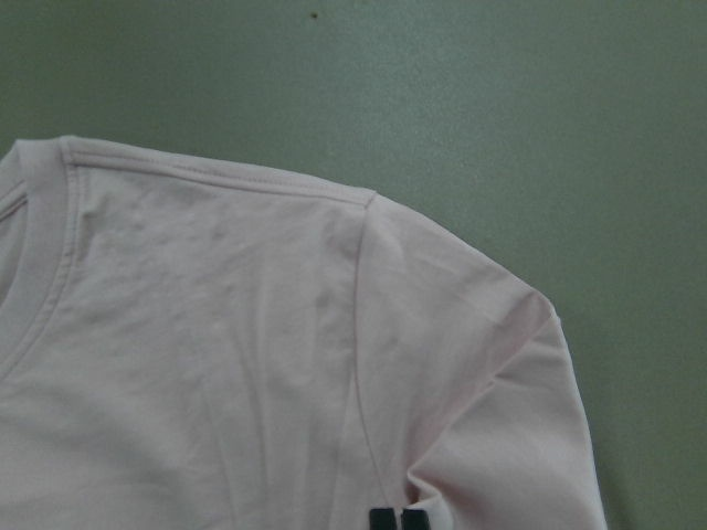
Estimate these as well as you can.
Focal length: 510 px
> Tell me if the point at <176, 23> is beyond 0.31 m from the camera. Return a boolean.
false
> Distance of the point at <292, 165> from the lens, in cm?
21.7 cm from the camera.
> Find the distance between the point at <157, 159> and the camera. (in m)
0.219 m.
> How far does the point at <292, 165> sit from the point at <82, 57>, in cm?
Roughly 11.3 cm in a straight line.
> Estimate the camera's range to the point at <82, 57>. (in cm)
Roughly 23.4 cm from the viewpoint.
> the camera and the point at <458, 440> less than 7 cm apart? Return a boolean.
false
